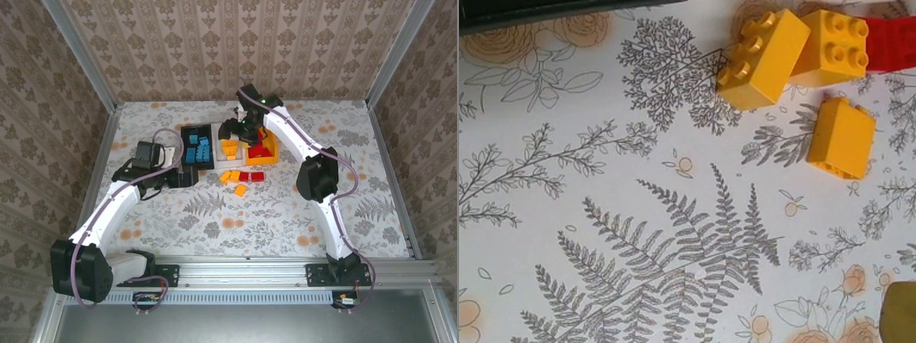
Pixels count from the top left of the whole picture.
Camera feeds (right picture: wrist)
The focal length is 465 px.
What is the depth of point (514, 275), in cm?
20.9
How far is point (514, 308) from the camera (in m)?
0.21
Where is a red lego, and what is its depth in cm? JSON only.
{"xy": [909, 41], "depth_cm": 28.4}
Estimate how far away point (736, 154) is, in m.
0.26
